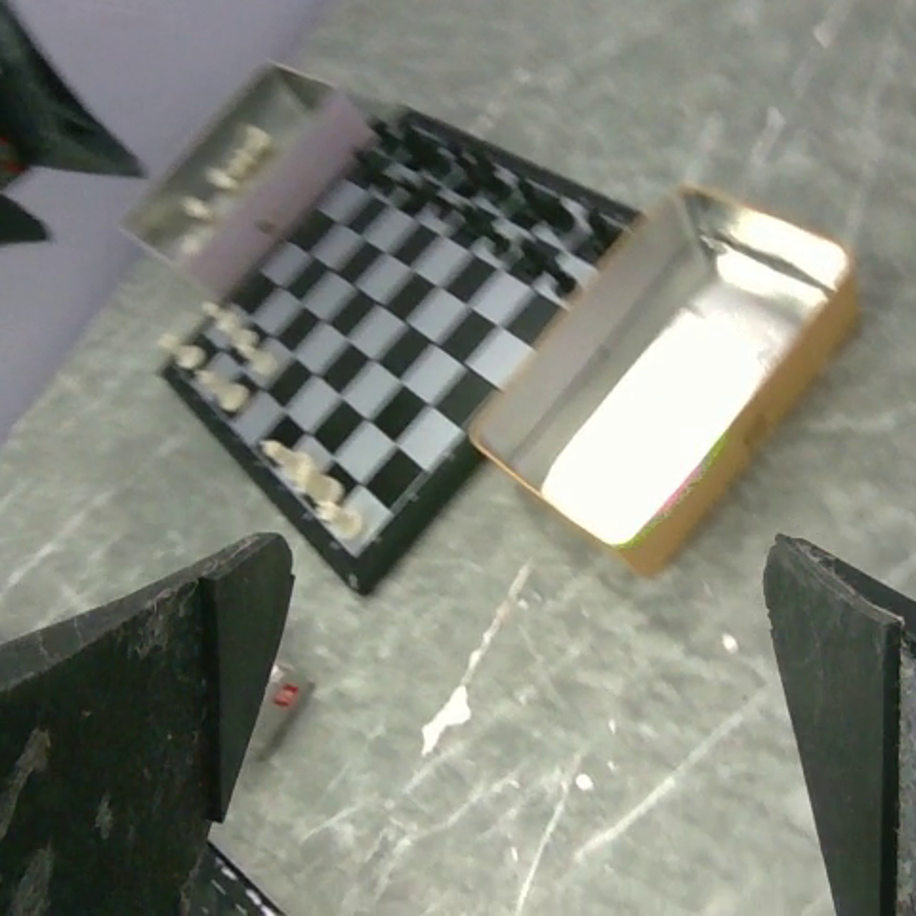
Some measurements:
Which way is the board at <348, 361> from the fingertips, left or right, and how far?
left by 13.4 centimeters
